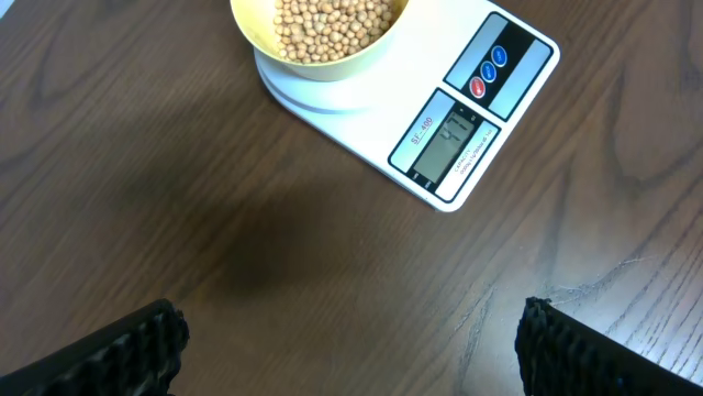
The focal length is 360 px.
> What is the distance that the fingertips are from the scale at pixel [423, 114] (inches)? Digits only.
7.7
> Up or down in my own frame, to aim at the bowl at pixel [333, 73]?
up
> In this wrist-cam shot, is the bowl on the left or the right side of the fingers?
left
> How far forward until the jaws are level with the bowl (inches)? Digits only.
6.8
